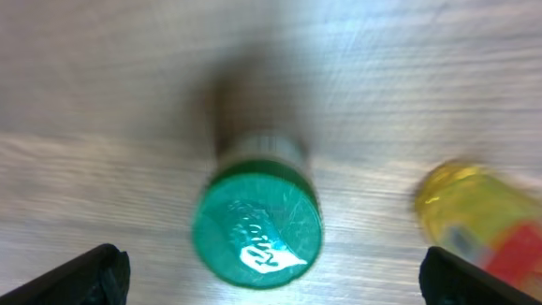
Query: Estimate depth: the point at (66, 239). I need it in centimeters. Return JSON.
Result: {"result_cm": 26.4}
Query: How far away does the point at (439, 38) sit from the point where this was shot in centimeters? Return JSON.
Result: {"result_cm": 21.2}
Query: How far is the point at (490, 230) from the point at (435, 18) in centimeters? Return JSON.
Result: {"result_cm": 14.2}
